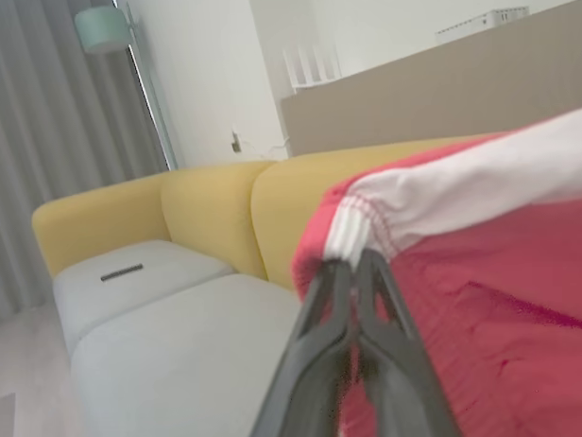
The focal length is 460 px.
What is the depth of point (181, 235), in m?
2.331
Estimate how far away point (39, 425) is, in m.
1.529
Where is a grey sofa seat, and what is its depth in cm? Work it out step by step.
Location: (92, 299)
Endpoints: (60, 315), (190, 250)
Size in the image = √((190 − 60)² + (315 − 250)²) = 145 px
Real size ≈ 52.7 cm
Distance = focal length × real size ÷ size in the image = 460 × 52.7 ÷ 145 = 167.2 cm
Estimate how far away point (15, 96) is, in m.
2.908
